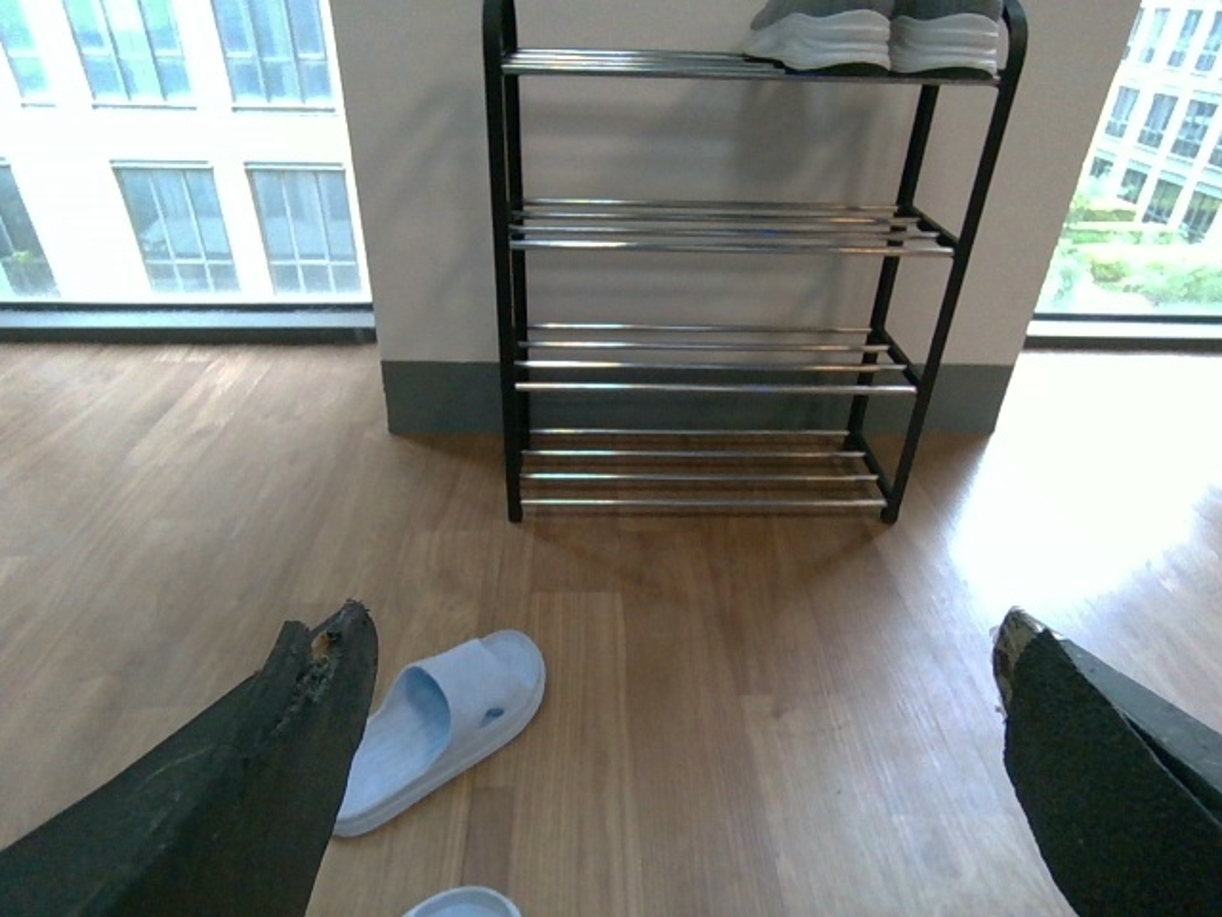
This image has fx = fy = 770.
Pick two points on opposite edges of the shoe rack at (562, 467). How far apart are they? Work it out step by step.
Actual size ≈ 50.9 cm
Opposite edges: (495, 260), (969, 260)
Size in pixels = 969 − 495 = 474 px
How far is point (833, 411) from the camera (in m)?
1.213
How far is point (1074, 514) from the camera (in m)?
1.012
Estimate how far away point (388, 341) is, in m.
1.111
